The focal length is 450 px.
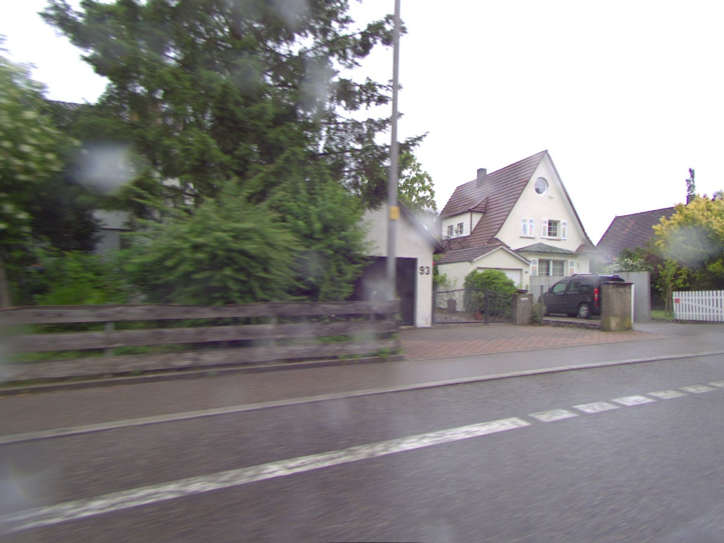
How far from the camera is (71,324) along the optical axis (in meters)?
5.82

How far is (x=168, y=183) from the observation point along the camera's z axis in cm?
889

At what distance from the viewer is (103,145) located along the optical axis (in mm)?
9695

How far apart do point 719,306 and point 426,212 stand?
31410 mm

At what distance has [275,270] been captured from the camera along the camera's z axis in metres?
6.81

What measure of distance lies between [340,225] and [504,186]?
87.4 feet

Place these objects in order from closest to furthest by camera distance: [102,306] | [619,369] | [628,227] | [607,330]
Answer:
[102,306], [619,369], [607,330], [628,227]

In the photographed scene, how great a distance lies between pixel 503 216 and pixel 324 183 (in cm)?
2395

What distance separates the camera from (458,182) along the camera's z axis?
138 ft

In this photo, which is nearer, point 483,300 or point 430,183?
point 483,300

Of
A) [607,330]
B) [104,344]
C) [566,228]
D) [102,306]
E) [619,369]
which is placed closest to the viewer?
[102,306]

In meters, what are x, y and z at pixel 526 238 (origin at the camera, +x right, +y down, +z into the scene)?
(11.49, -2.19, 30.62)

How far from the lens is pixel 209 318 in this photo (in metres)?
6.57

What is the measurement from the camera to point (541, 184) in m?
32.8

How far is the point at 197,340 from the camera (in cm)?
667

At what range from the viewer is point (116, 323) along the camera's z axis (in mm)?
6001

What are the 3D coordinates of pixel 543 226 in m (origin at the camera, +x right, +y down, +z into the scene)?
(12.75, -3.02, 30.93)

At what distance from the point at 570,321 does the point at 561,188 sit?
68.6 feet

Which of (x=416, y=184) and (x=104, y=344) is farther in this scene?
(x=416, y=184)

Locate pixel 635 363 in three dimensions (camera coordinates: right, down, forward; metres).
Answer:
(4.42, 1.43, 7.06)

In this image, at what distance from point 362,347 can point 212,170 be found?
409 cm

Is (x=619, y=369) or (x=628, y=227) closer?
(x=619, y=369)

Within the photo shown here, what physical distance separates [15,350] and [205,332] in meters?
2.12
